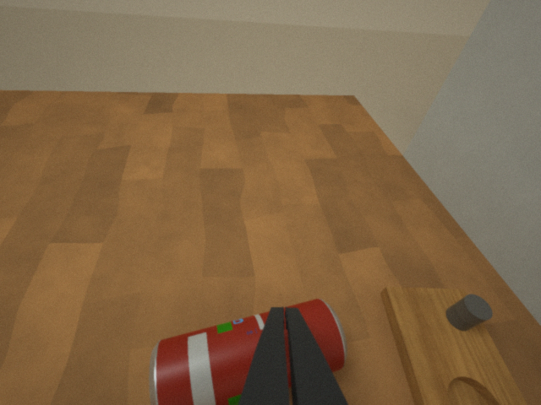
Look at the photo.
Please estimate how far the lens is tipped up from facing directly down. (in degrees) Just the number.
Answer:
43
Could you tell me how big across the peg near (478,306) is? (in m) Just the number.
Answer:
0.022
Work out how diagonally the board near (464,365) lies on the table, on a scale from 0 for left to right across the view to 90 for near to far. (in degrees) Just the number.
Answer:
89
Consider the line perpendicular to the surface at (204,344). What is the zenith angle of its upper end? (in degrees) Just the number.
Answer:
21
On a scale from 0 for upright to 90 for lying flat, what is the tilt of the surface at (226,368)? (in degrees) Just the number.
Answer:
71
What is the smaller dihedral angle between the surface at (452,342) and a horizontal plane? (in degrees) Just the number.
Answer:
0
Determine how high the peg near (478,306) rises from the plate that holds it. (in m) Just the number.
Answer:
0.028
